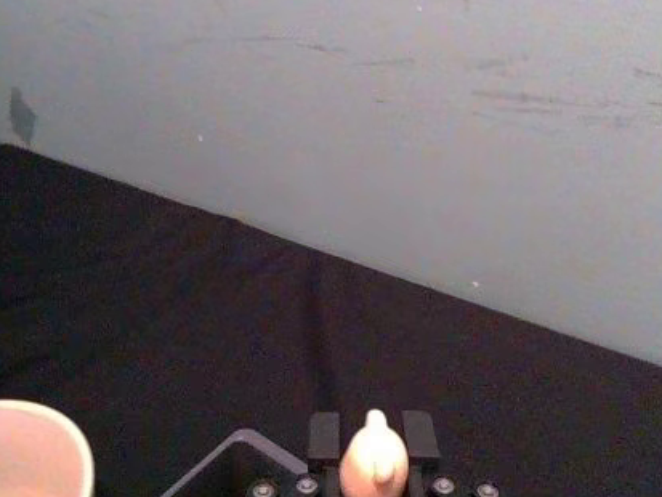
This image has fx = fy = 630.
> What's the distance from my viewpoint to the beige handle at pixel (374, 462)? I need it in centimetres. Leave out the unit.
14.1
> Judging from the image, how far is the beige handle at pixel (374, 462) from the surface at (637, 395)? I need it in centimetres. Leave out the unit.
30.0
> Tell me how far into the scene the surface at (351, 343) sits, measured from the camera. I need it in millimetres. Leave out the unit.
437
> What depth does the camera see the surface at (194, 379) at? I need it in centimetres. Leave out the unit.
41.6
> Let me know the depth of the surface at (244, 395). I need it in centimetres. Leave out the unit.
39.9
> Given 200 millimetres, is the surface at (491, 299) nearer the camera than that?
no
